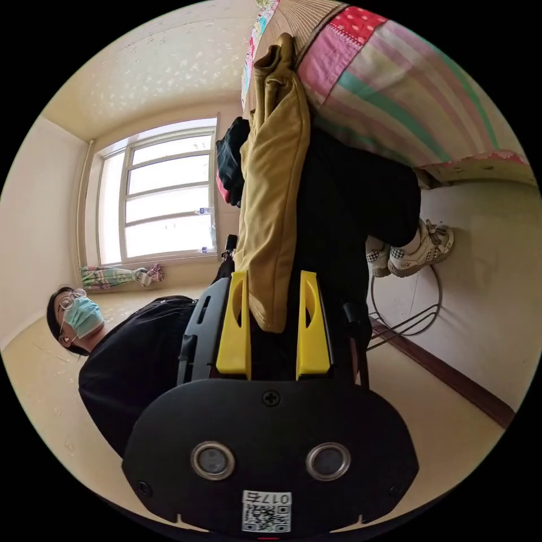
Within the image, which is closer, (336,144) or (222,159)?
(336,144)

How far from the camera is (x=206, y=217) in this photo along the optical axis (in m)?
1.758

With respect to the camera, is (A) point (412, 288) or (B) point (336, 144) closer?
(B) point (336, 144)

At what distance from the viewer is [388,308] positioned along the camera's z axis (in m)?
0.704

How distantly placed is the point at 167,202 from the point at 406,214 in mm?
2266

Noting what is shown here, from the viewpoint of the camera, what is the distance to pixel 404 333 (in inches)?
22.67

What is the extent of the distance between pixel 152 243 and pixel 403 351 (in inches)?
101.37

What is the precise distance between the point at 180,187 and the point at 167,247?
76.8cm

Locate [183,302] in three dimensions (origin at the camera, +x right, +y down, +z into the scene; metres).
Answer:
(-0.243, 0.071, 0.406)

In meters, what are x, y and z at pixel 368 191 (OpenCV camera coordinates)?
(0.192, -0.166, 0.245)

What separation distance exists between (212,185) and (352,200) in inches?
72.95

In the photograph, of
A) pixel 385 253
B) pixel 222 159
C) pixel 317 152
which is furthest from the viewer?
pixel 222 159

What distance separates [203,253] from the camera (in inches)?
69.38

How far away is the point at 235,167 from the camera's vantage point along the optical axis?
23.93 inches

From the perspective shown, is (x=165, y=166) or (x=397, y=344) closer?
(x=397, y=344)

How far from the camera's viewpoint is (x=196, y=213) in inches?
67.11

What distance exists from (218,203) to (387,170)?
1.717m

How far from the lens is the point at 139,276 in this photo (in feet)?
4.714

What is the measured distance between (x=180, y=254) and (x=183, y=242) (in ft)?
0.507

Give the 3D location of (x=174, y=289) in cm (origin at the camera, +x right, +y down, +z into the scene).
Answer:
(-107.3, 13.0, 160.0)

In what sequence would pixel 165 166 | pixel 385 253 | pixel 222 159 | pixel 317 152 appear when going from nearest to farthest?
pixel 317 152
pixel 385 253
pixel 222 159
pixel 165 166

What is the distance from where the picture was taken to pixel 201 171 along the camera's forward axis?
5.339 feet

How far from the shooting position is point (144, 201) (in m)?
1.569
